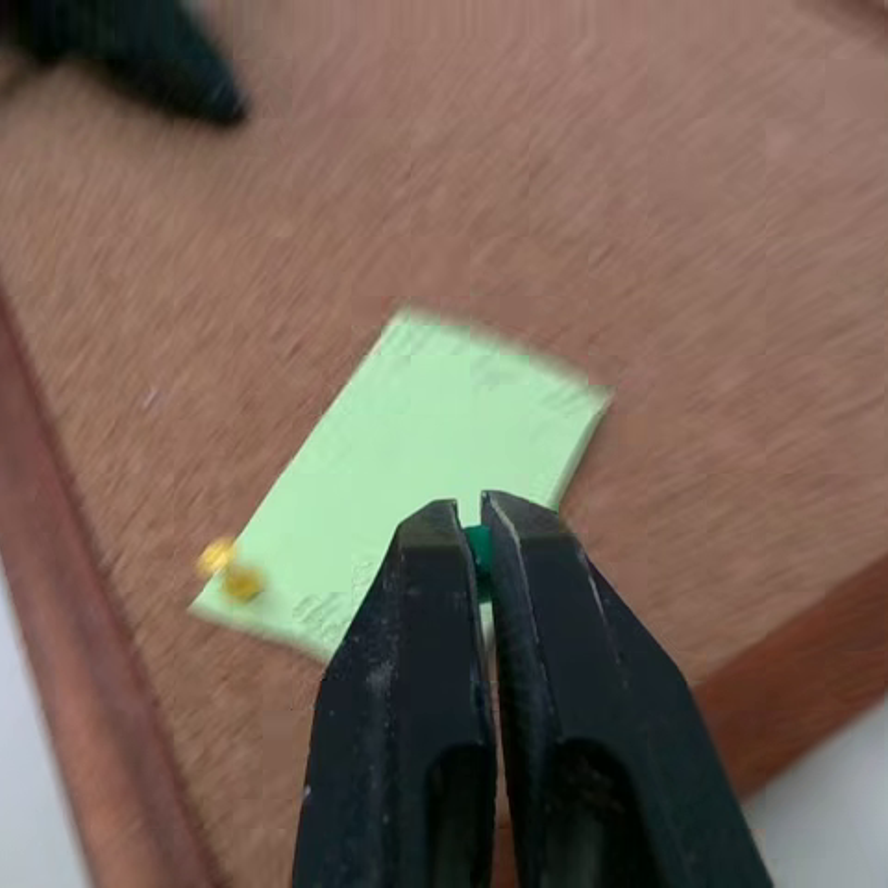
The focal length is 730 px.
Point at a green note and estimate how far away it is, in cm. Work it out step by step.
Position in the image: (450, 415)
Opposite edges: (304, 651), (518, 349)
Span in the image = √((518 − 304)² + (651 − 349)²) = 370 px
True span ≈ 8.0 cm
Depth = focal length × true span ÷ span in the image = 730 × 8.0 ÷ 370 = 15.8 cm
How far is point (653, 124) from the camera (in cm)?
20.1
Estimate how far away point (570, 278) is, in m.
0.17
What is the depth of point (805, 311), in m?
0.17
